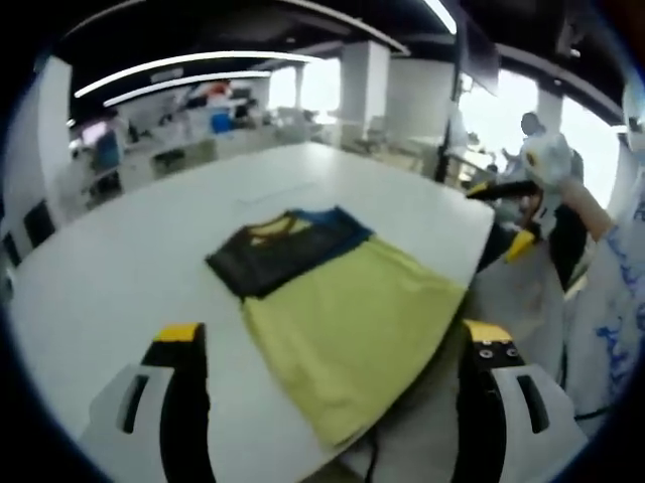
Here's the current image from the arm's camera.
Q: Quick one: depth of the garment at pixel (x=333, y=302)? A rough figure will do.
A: Its depth is about 32 cm.
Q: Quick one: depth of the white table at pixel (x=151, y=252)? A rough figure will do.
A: Its depth is about 38 cm.
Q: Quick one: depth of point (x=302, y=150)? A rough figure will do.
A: Its depth is about 115 cm.
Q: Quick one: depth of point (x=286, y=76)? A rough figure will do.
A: Its depth is about 442 cm.
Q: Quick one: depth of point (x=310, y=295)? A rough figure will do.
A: Its depth is about 33 cm.
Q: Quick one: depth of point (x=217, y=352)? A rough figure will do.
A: Its depth is about 23 cm.
